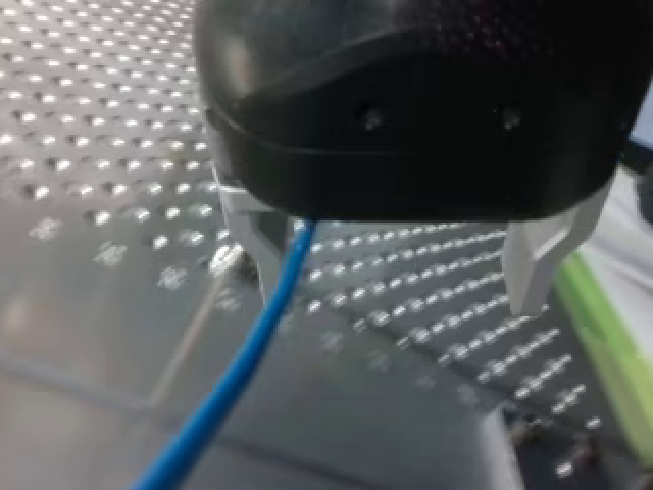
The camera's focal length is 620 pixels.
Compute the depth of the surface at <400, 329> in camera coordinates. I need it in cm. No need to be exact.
It's about 25 centimeters away.
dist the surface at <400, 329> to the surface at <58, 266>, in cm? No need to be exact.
About 13 centimeters, straight-line.
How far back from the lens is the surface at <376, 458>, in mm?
187 millimeters.
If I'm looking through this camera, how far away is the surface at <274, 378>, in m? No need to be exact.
0.19 meters or so.
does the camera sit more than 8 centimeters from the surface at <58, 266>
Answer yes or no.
yes
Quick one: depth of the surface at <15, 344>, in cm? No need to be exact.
The camera is 16 centimeters from the surface at <15, 344>.
